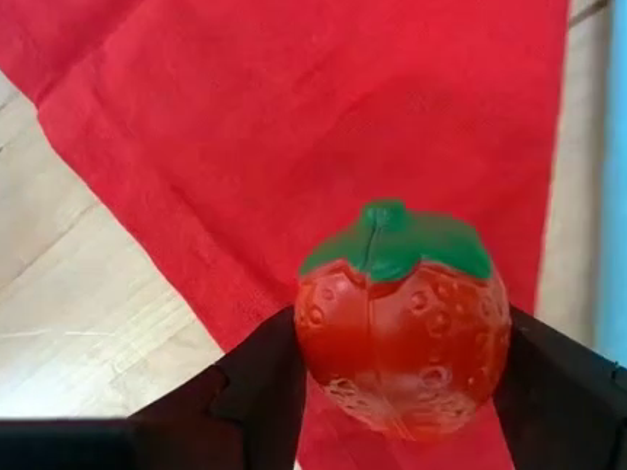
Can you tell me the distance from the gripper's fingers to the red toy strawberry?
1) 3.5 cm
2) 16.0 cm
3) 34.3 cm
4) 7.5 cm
1
